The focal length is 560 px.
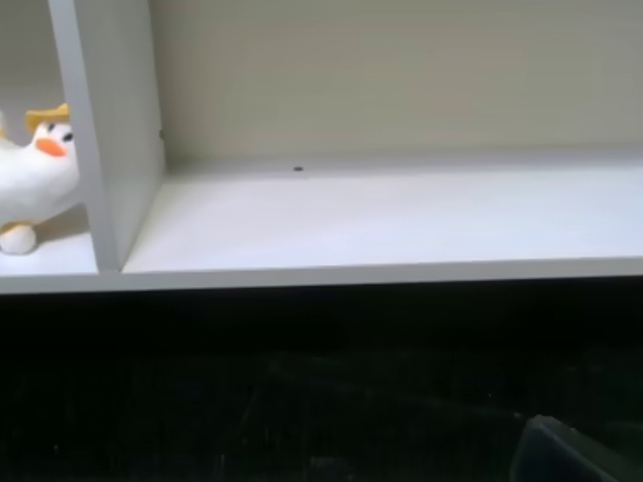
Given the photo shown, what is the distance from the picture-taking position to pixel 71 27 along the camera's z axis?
0.25 metres

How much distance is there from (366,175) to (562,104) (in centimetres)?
18.1

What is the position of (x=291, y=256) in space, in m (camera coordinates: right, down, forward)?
(-0.018, 0.009, 0.327)

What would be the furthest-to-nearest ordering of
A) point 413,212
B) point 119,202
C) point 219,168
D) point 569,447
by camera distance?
point 219,168, point 413,212, point 119,202, point 569,447

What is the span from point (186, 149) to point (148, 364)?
7.77 inches

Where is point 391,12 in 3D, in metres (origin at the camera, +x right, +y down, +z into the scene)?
(0.053, -0.178, 0.443)

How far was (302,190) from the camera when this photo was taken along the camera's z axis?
0.42 m

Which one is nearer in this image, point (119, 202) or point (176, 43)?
point (119, 202)

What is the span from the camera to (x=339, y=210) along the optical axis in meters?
0.39

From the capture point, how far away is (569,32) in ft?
1.52

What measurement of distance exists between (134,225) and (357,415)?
7.11 inches

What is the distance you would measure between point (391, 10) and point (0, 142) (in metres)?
0.30

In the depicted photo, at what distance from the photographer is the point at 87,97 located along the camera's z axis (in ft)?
0.88

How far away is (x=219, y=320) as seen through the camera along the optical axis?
410 millimetres

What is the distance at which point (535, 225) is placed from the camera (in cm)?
36.5

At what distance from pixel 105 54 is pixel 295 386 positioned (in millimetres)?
228

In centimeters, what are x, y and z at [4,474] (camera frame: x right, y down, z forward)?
(-17.3, 12.8, 28.1)

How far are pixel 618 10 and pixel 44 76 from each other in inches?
17.66

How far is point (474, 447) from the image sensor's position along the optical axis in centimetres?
31.4

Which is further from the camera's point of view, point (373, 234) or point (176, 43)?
point (176, 43)

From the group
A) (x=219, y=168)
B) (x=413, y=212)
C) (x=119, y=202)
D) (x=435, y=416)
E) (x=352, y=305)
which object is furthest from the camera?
(x=219, y=168)

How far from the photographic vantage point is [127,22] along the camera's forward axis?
349 millimetres
